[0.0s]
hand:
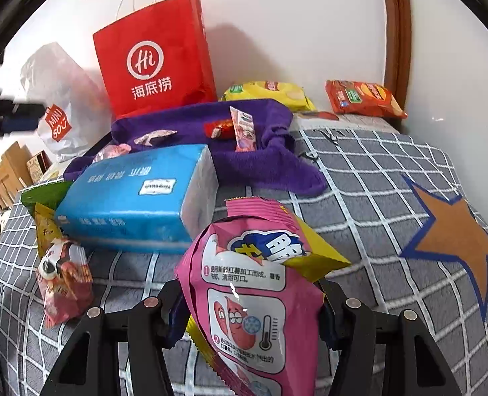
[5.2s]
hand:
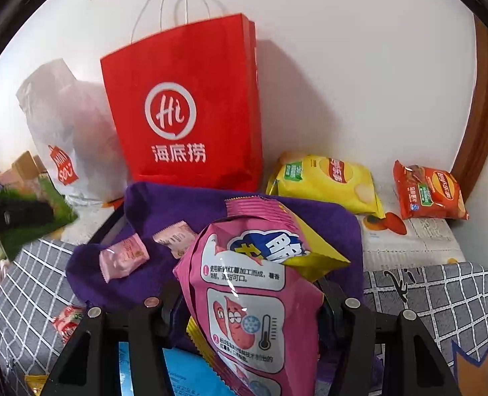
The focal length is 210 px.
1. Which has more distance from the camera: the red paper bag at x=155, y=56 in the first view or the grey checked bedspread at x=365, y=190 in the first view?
the red paper bag
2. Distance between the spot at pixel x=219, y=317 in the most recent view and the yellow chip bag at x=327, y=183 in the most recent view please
0.268 m
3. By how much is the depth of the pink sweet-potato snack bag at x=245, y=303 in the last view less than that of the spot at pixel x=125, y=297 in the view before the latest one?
0.067 m
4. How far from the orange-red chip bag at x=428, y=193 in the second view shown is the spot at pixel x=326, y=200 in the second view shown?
0.212 m
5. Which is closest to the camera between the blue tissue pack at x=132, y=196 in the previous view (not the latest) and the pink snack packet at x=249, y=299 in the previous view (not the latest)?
the pink snack packet
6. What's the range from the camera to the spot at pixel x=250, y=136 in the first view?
0.245 m
